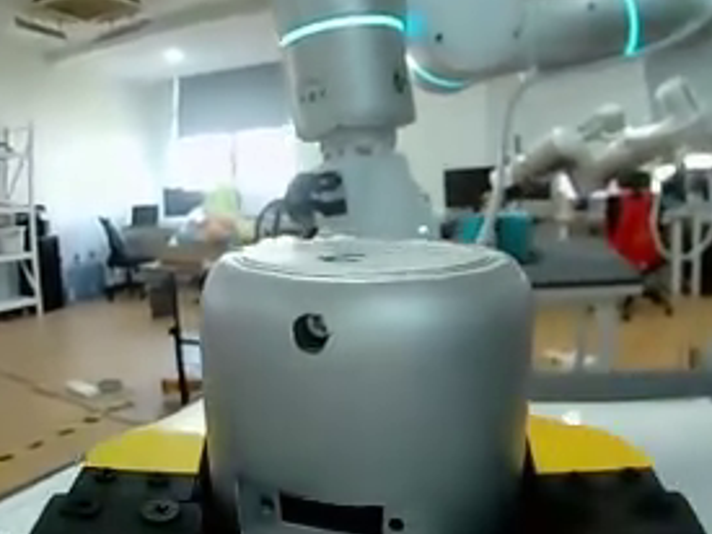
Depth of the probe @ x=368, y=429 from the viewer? That's 0.07 m.
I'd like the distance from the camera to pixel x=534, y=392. I'd estimate 0.61 m.
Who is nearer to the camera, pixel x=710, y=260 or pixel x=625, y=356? Pixel x=625, y=356 is closest.
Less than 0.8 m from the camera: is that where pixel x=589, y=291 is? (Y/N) N.
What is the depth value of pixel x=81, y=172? Estimated at 5.03 m.
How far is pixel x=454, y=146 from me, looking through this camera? 4.65 m from the camera.
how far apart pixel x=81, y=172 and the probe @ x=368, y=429 Around 5.76 m.
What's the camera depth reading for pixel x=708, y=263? It's about 4.03 m away.
